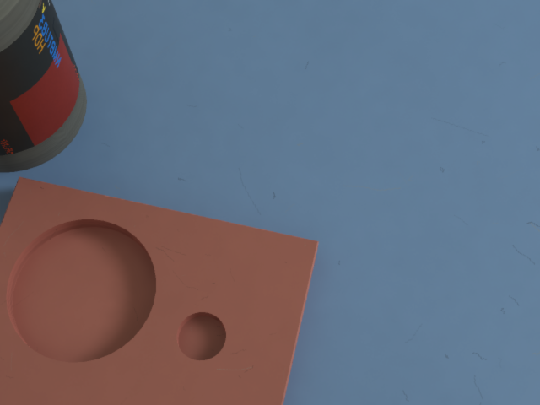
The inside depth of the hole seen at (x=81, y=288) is 8 mm.
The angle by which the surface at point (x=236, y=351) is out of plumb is 90°.
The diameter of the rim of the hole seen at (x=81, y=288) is 55 mm.
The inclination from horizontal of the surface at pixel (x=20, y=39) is 89°.
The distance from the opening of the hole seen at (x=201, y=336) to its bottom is 5 mm.
